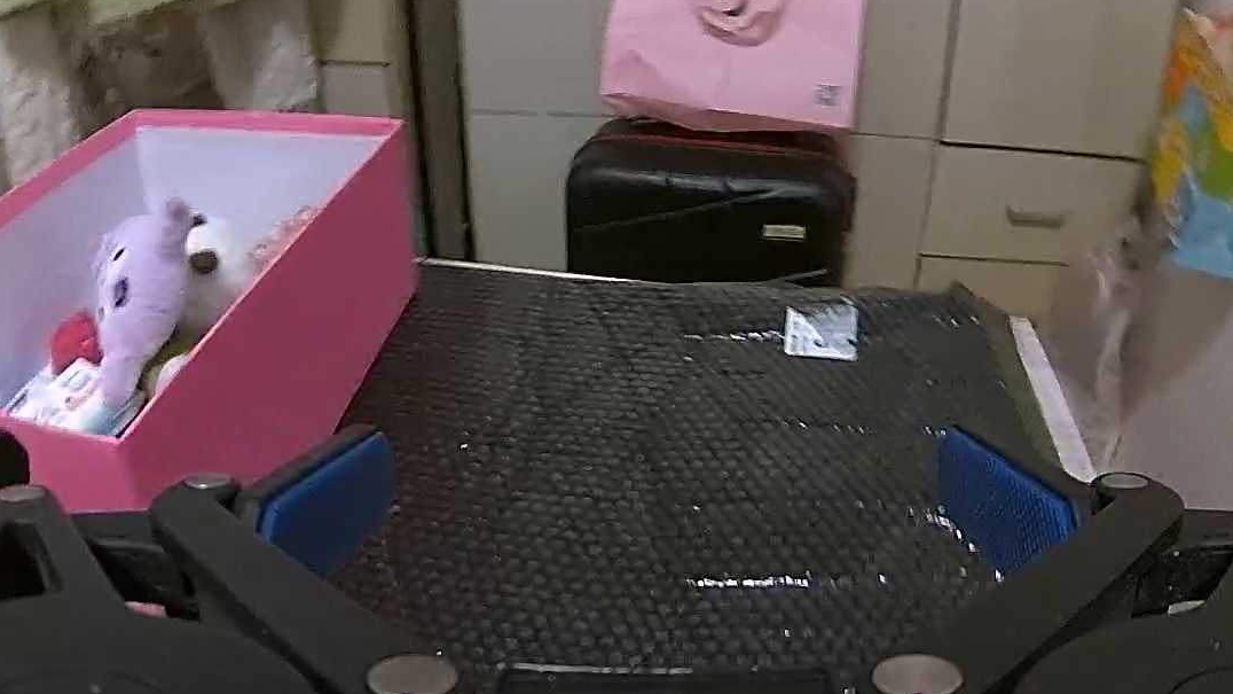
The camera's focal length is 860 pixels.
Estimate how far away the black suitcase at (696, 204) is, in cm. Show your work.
True size ≈ 35.2 cm
Opposite edges: (565, 194), (853, 216)
Apparent size = √((853 - 565)² + (216 - 194)²) = 289 px
Distance from the camera = focal length · true size / apparent size = 860 · 35.2 / 289 = 104.7 cm
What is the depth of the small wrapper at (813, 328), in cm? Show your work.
True size ≈ 4.2 cm
Opposite edges: (784, 326), (857, 332)
Apparent size = √((857 - 784)² + (332 - 326)²) = 73 px
Distance from the camera = focal length · true size / apparent size = 860 · 4.2 / 73 = 49.5 cm
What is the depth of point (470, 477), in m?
0.376
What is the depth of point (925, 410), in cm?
42.4
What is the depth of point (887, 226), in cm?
125.2
